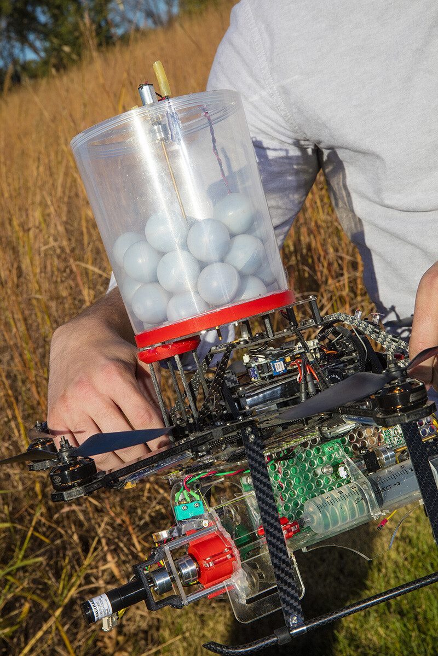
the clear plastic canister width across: 12.8 cm.
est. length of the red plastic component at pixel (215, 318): 11.8 cm.
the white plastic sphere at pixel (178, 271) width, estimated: 3.2 cm.
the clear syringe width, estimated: 3.1 cm.
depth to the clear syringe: 57.8 cm.
